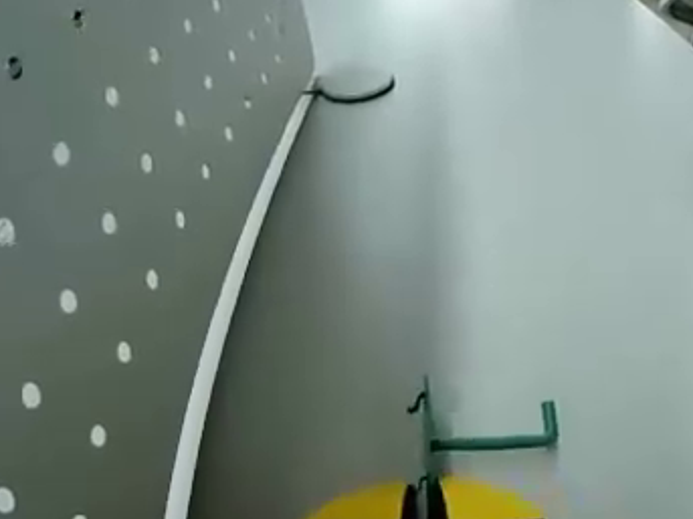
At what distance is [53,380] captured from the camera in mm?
84

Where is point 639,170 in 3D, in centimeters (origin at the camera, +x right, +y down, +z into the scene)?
(15.3, -5.0, 18.6)

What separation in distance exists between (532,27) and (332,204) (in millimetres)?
278

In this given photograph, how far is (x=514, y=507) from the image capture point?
74 millimetres

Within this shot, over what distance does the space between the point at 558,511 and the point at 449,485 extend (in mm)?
46

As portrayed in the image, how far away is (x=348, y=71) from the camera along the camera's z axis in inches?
11.78

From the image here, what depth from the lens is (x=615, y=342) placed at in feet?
0.43

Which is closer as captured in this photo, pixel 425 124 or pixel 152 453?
pixel 152 453

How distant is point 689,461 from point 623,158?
0.534 ft

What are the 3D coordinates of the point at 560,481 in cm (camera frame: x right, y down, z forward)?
(6.5, 7.0, 10.8)

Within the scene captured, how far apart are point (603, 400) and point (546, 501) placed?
1.61 inches

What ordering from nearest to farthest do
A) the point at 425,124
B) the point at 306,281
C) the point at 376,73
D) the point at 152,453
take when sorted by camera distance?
the point at 152,453, the point at 306,281, the point at 425,124, the point at 376,73

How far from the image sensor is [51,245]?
87 mm

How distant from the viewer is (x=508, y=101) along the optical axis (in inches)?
9.54

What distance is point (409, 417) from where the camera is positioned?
5.29 inches

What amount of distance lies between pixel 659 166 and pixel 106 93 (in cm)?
25.3

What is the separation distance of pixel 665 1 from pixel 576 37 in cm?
191.0

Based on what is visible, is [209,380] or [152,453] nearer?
[152,453]

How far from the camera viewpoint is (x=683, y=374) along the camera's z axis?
0.12 m

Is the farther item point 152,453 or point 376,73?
point 376,73

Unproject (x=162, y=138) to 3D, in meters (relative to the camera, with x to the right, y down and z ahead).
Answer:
(-0.063, -0.041, 0.132)

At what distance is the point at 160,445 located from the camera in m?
0.12

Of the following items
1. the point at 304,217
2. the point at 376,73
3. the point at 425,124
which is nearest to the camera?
the point at 304,217
